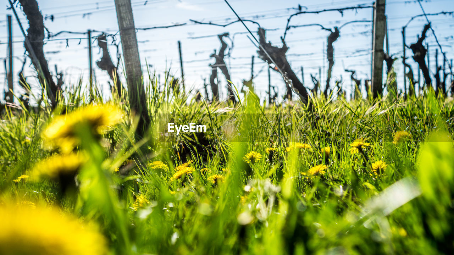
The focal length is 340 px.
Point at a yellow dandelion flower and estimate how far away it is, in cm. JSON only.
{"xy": [78, 118], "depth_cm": 15.5}
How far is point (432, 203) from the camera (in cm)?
18.0
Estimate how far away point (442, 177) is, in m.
0.18
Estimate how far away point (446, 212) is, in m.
0.18
